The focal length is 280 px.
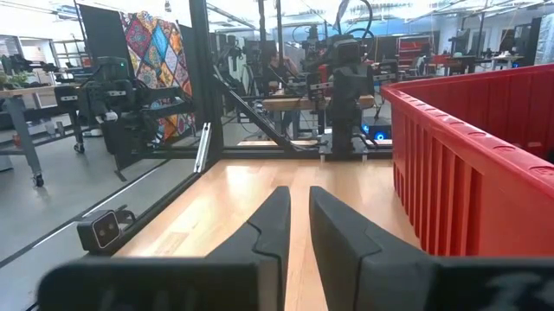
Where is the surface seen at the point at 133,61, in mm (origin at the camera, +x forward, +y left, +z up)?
(3352, 1713, 1102)

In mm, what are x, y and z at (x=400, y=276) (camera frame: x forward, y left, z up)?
(48, -21, -21)

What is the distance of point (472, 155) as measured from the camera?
0.165 meters

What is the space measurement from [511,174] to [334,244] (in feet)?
0.336

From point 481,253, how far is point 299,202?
0.369 meters

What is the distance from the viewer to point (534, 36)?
15.491 feet

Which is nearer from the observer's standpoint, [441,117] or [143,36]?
[441,117]

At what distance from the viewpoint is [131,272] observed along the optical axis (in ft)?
0.115

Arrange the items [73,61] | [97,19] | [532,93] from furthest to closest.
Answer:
[73,61]
[97,19]
[532,93]

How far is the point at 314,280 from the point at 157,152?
0.708 metres

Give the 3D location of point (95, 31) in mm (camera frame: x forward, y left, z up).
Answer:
(2915, 1894, 1278)

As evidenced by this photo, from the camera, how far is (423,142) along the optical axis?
310mm

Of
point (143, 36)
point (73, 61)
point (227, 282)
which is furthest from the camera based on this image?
point (73, 61)

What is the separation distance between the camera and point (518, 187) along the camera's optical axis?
0.124m

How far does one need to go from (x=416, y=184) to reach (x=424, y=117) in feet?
0.440

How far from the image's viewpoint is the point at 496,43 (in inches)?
192.33

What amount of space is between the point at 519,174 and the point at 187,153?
2.719ft

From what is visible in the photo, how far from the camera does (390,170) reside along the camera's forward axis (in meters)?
0.656

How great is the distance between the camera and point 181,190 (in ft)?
2.054

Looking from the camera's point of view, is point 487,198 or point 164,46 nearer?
point 487,198

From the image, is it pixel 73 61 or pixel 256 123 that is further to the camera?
pixel 73 61

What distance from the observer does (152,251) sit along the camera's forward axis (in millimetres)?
423

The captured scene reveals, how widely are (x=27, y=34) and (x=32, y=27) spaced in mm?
126
